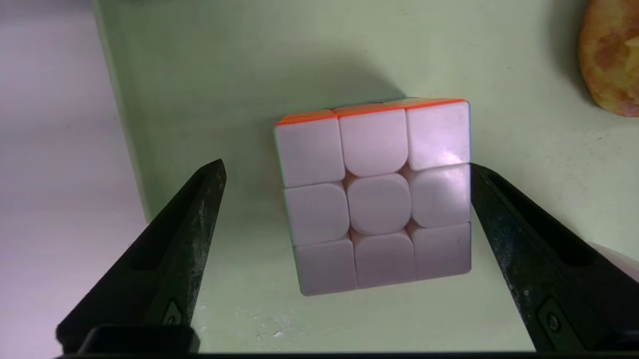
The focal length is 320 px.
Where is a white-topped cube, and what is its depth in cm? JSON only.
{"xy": [374, 200], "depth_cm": 9.5}
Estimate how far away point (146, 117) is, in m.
0.14
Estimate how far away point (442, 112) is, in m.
0.09
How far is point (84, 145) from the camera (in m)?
0.14
